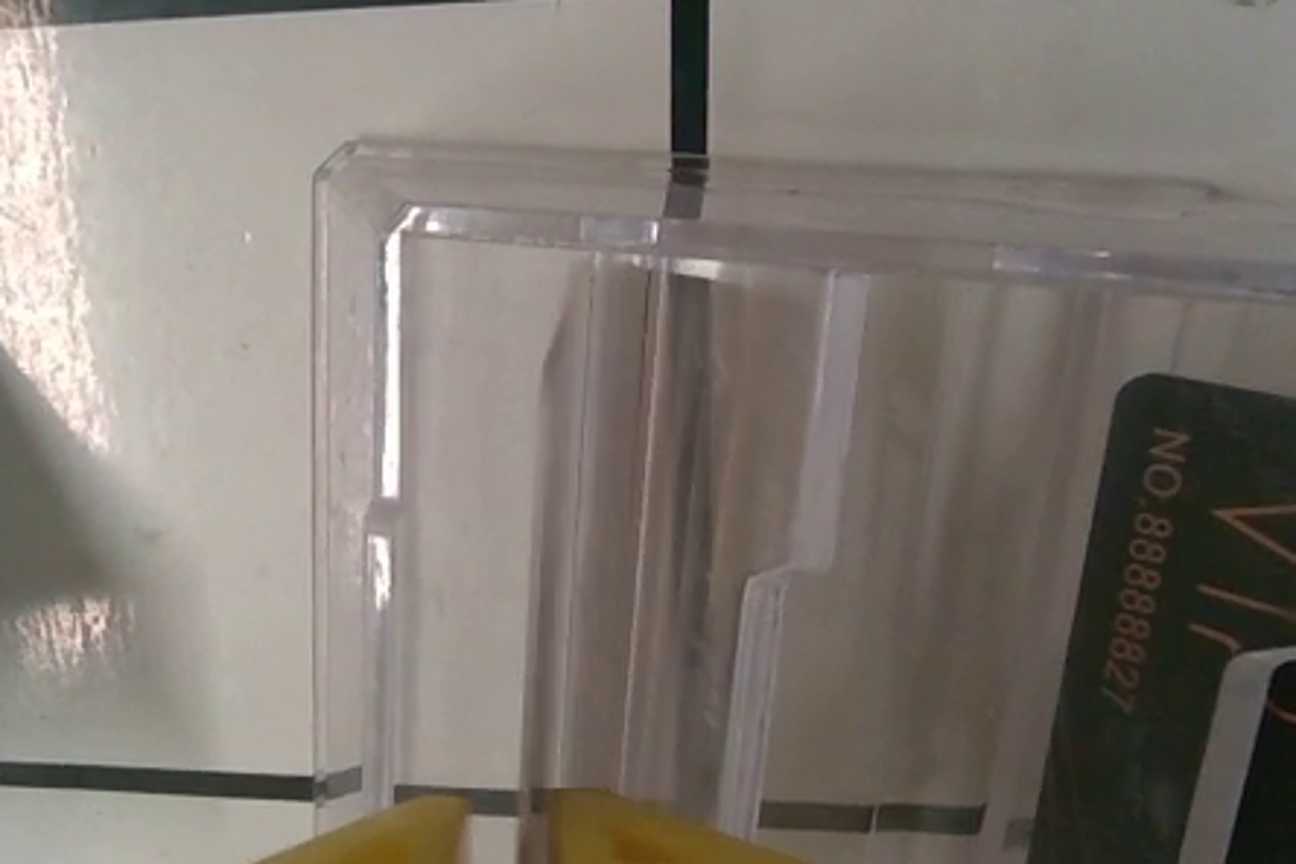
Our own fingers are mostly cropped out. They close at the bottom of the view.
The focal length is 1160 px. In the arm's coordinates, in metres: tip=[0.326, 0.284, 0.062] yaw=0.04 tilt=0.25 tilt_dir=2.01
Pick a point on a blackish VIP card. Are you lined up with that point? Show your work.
Blackish VIP card: at (1148, 737)
Spot straight below the gripper: (543, 617)
Error right in the image ≈ 0.050 m
Error up in the image ≈ 0.009 m (measured in the arm's xy plane; from this camera angle, the point appears below the landing spot)
Image right, in the arm's axes = (cos(yaw), sin(yaw)) = (cos(0.04), sin(0.04)) = (0.999, 0.040)
Image up, in the arm's axes = (-sin(yaw), cos(yaw)) = (-0.040, 0.999)
Move = error right × image right + error up × image up = 0.050 × (0.999, 0.040) + 0.009 × (-0.040, 0.999) = (0.050, 0.011) m
Target = tip + move = (0.326, 0.284) + (0.050, 0.011) = (0.376, 0.295) m
Length of the move = √(0.050² + 0.011²) = 0.051 m
Lined up (within 0.02 m)? 0.051 ≥ 0.02, so no
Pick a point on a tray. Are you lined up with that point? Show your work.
Tray: at (354, 474)
Spot straight below the gripper: (543, 617)
Error right in the image ≈ -0.022 m
Error up in the image ≈ 0.017 m
Image right, in the arm's axes = (cos(yaw), sin(yaw)) = (cos(0.04), sin(0.04)) = (0.999, 0.040)
Image up, in the arm's axes = (-sin(yaw), cos(yaw)) = (-0.040, 0.999)
Move = error right × image right + error up × image up = -0.022 × (0.999, 0.040) + 0.017 × (-0.040, 0.999) = (-0.023, 0.016) m
Target = tip + move = (0.326, 0.284) + (-0.023, 0.016) = (0.303, 0.300) m
Length of the move = √((-0.023)² + 0.016²) = 0.028 m
Lined up (within 0.02 m)? 0.028 ≥ 0.02, so no
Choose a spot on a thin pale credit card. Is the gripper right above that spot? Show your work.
Thin pale credit card: at (526, 710)
Spot straight below the gripper: (543, 617)
Error right in the image ≈ -0.002 m
Error up in the image ≈ -0.013 m
Image right, in the arm's axes = (cos(yaw), sin(yaw)) = (cos(0.04), sin(0.04)) = (0.999, 0.040)
Image up, in the arm's axes = (-sin(yaw), cos(yaw)) = (-0.040, 0.999)
Move = error right × image right + error up × image up = -0.002 × (0.999, 0.040) + (-0.013) × (-0.040, 0.999) = (-0.001, -0.013) m
Target = tip + move = (0.326, 0.284) + (-0.001, -0.013) = (0.325, 0.271) m
Length of the move = √((-0.001)² + (-0.013)²) = 0.013 m
Lined up (within 0.02 m)? 0.013 < 0.02, so yes
